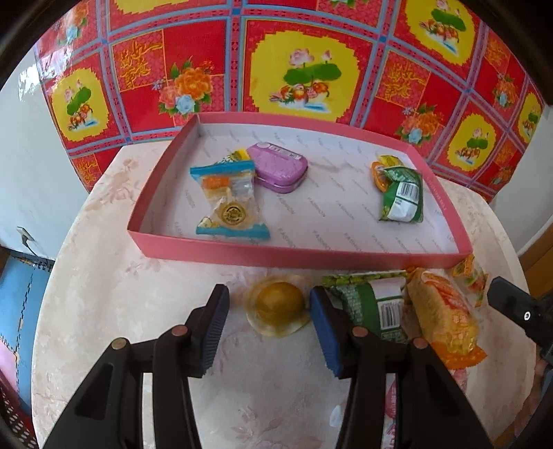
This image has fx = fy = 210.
Q: What's the depth of point (195, 198) in this frame, in cm? No need to be exact.
A: 17 cm.
Q: Where along the depth axis is point (362, 250), counting from the camera, in cm? No need to be exact.
A: 15 cm.
Q: Depth reading at point (152, 198), in cm? No need to be exact.
A: 14 cm.
Q: From where this photo was taken, how far away is point (279, 233), in cm? No need to be exact.
A: 15 cm.
Q: What's the camera depth reading for point (372, 113), in cm? No need to be exact.
A: 20 cm.
Q: How far back is point (209, 293) relative to point (259, 382), as seen by the camera, in cm? No need to be exact.
A: 3 cm.
Q: What's the as-the-crow-flies distance from point (362, 250) to point (372, 113), in cm? No need to be exact.
A: 17 cm.
